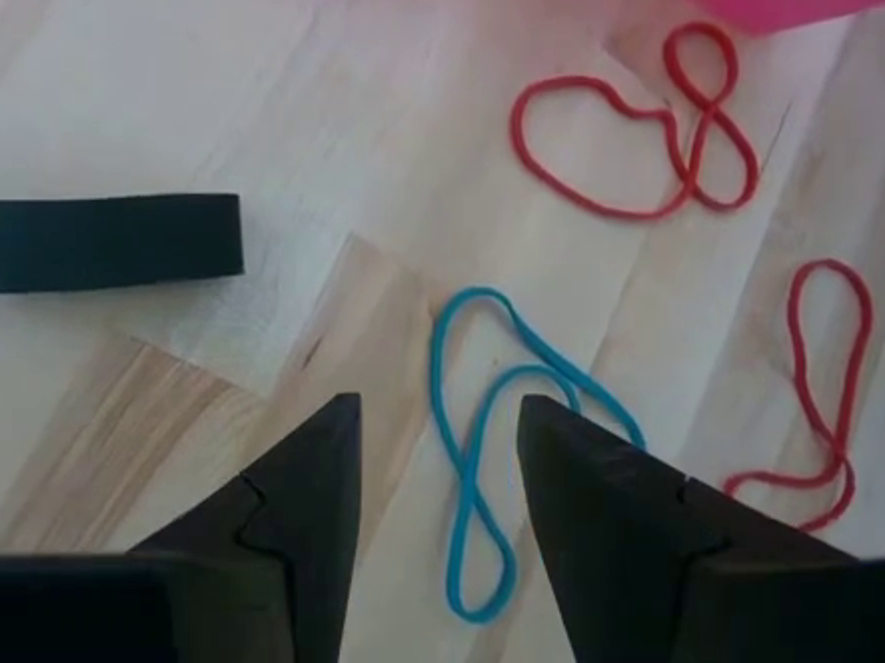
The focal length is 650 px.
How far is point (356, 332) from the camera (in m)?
0.174
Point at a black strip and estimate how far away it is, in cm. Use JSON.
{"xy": [84, 244], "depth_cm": 13.4}
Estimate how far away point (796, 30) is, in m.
0.231
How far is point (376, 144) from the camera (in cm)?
17.5
